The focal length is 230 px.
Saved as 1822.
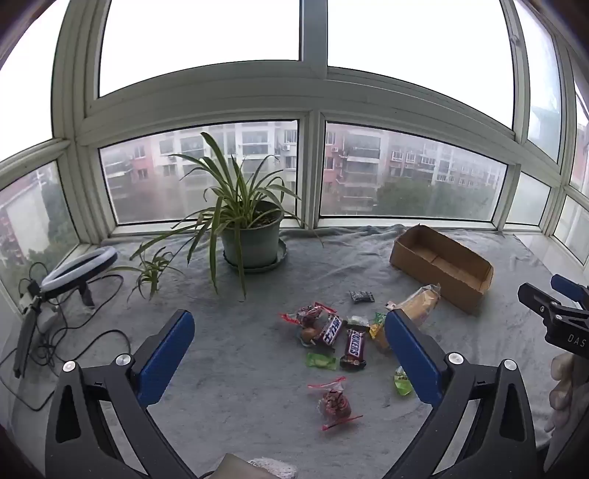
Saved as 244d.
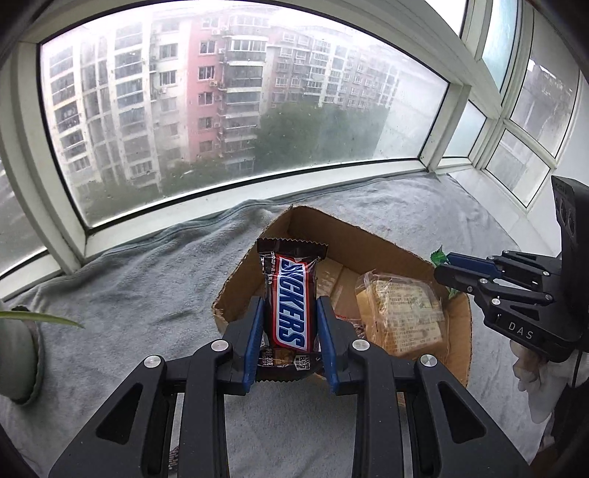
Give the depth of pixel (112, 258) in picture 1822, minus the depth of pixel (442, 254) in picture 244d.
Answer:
230 mm
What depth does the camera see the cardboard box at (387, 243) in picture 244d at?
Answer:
roughly 251 mm
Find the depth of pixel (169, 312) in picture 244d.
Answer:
roughly 212 mm
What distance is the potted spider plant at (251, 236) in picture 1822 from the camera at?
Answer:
roughly 425 mm
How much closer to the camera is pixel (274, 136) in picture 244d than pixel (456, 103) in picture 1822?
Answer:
137 mm
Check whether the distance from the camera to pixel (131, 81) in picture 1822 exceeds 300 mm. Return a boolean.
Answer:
true
